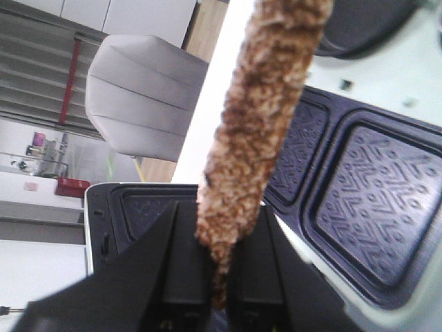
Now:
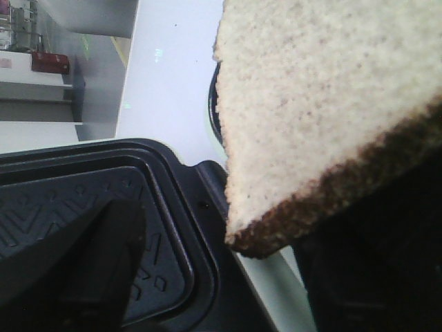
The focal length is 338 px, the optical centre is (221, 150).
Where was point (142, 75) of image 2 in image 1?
[186, 172]
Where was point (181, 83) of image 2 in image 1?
hidden
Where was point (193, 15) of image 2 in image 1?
hidden
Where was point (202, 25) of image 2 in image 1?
hidden
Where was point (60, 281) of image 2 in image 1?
on the gripper
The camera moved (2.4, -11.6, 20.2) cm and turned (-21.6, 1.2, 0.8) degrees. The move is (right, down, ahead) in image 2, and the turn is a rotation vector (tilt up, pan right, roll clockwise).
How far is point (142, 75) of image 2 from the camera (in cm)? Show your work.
In image 1: (186, 172)
Lens distortion: small
With the camera's turn undone = (186, 172) rotated by (21.6, -1.2, -0.8) degrees = (176, 41)
Shift in x = 176 - 142 = 34 px
Pixels from centre = 176 - 221 = -45 px
Depth = (focal length * move right - pixels from centre * move ahead) / shift = (338 * 2.4 - (-45) * 20.2) / 34 = (811.2 - (-909)) / 34 = 1720.2 / 34 = 50.6 cm
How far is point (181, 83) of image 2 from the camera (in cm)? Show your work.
In image 1: hidden, so can't triangulate
Estimated depth ≈ 38.9 cm
